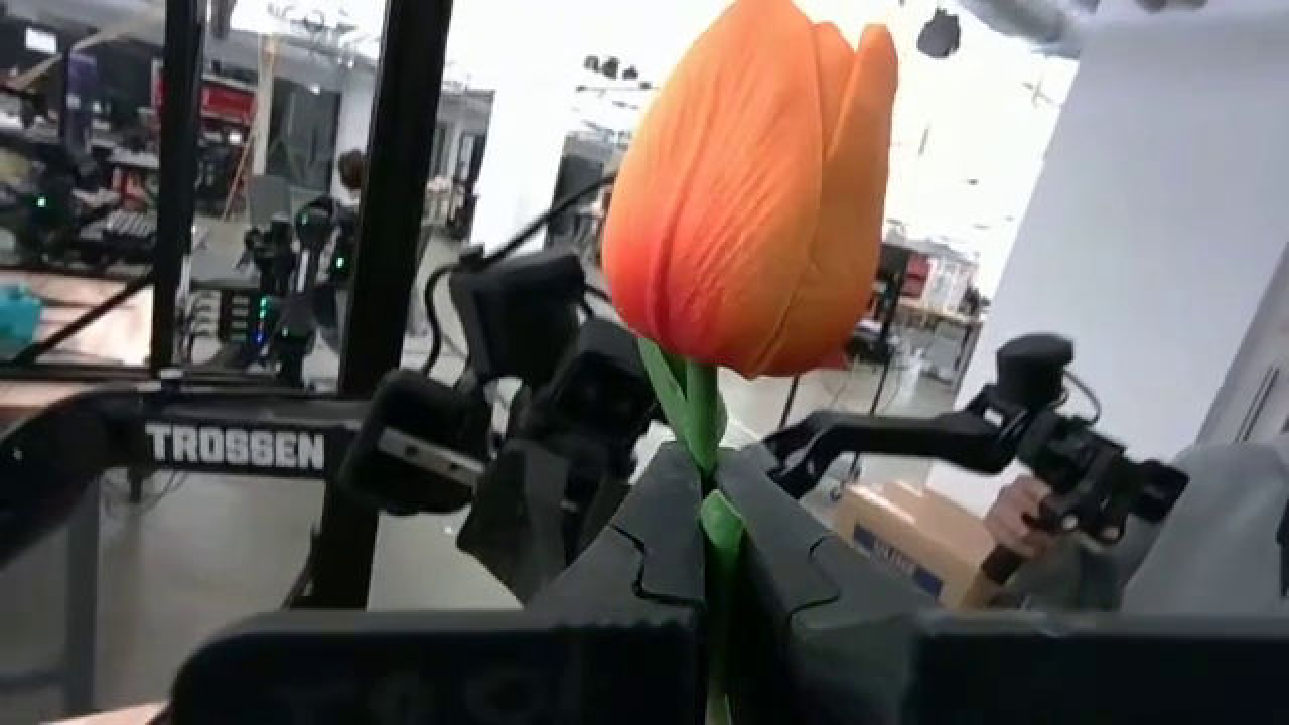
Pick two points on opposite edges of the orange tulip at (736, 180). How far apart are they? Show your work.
Actual size ≈ 3.5 cm
Edge pixels: (626, 153), (882, 217)
Size in pixels = √((882 - 626)² + (217 - 153)²) = 264 px
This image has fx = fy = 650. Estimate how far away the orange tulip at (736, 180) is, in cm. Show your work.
Distance from the camera = focal length × actual size / size in pixels = 650 × 3.5 / 264 = 8.6 cm
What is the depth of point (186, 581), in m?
2.00
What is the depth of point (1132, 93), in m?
2.68
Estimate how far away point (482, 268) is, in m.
0.36
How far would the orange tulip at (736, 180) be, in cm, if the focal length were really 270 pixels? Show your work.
Distance from the camera = focal length × actual size / size in pixels = 270 × 3.5 / 264 = 3.6 cm
